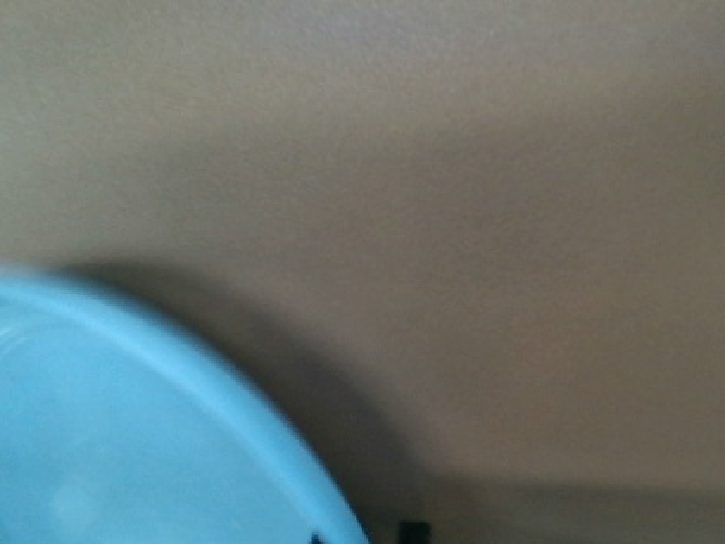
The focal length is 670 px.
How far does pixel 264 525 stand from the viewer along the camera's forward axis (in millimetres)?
174

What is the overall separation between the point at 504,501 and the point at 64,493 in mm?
139

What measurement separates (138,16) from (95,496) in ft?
0.448

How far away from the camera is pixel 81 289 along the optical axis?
180 millimetres

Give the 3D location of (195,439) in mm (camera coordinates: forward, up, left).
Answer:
(175, -44, 43)

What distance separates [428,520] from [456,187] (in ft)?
0.272

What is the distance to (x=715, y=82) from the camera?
0.325ft

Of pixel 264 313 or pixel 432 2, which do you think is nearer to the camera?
pixel 432 2

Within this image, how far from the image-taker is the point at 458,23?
0.380 ft

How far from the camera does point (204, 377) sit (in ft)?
0.473

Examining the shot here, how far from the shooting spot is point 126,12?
0.149 m

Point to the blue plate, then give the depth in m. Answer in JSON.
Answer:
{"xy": [88, 474], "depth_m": 0.200}

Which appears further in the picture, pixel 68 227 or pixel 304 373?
pixel 68 227

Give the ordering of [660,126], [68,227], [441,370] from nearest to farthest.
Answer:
1. [660,126]
2. [441,370]
3. [68,227]

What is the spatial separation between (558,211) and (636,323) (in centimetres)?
2.5

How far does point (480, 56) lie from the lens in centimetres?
11.5

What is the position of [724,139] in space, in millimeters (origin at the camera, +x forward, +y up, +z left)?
(101, 21, -56)

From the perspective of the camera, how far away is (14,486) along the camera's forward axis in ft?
0.713
